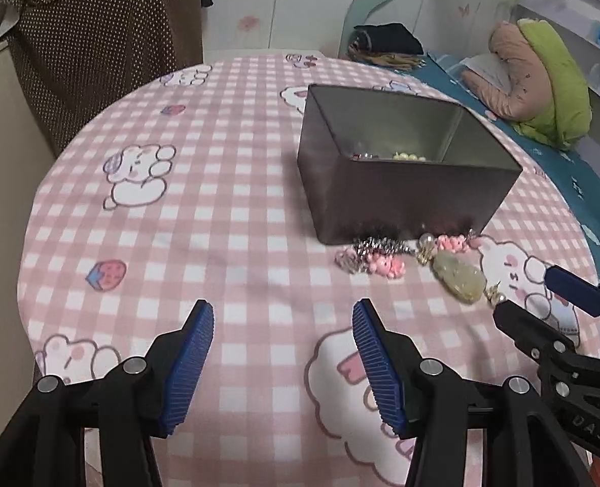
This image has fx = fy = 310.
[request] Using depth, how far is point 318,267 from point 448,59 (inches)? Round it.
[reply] The segment joining point 318,267 and point 448,59 has a length of 72in.
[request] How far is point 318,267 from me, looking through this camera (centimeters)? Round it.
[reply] The estimated depth of point 318,267 from the camera is 19cm.
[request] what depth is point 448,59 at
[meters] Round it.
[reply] Point 448,59 sits 1.42m from the camera.
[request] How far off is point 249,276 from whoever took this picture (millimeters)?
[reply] Point 249,276 has a depth from the camera of 178mm.
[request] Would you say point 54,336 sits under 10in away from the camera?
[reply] Yes.
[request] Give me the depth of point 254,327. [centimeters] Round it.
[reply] Point 254,327 is at a depth of 16cm.
